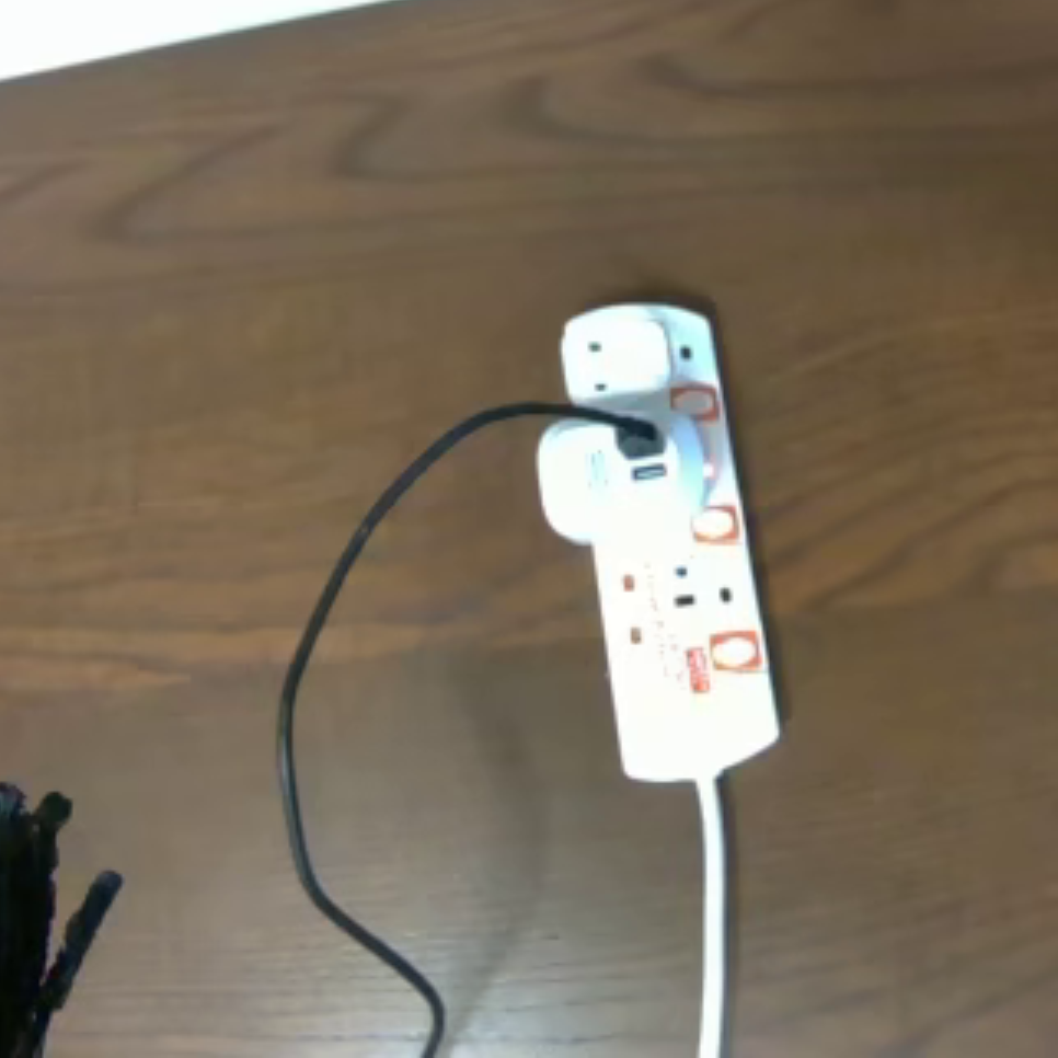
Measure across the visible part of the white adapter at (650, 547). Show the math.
True size: about 20.7 cm
Endpoints: (610, 307), (690, 780)
Size in the image = sqrt((690 - 610)^2 + (780 - 307)^2) = 480 px
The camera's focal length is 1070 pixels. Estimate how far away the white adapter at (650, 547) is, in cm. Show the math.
Distance from the camera = focal length * true size / size in the image = 1070 * 20.7 / 480 = 46.1 cm
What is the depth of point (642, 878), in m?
0.451
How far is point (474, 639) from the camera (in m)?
0.487
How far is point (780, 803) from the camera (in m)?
0.450
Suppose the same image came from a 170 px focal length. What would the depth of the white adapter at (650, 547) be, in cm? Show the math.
Distance from the camera = focal length * true size / size in the image = 170 * 20.7 / 480 = 7.3 cm
